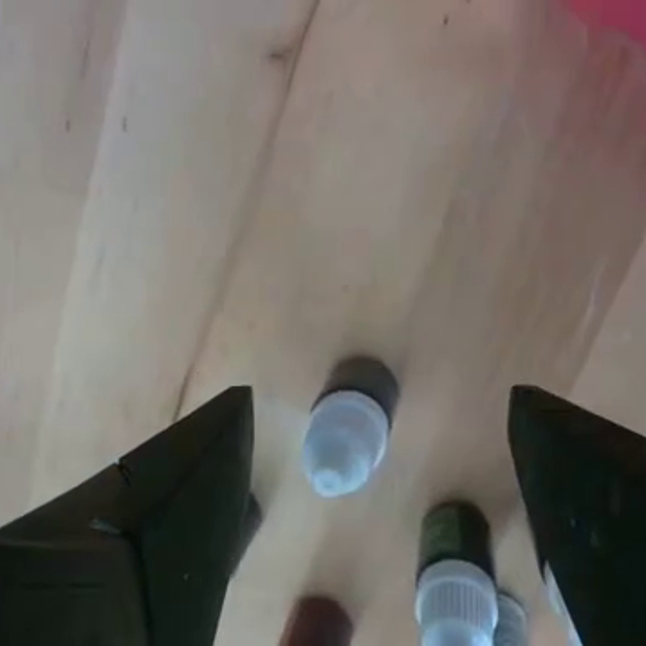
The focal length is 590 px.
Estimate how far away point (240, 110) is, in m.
0.143
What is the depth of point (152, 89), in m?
0.145
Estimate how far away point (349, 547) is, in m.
0.163
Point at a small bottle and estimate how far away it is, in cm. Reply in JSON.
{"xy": [350, 419], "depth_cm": 12.0}
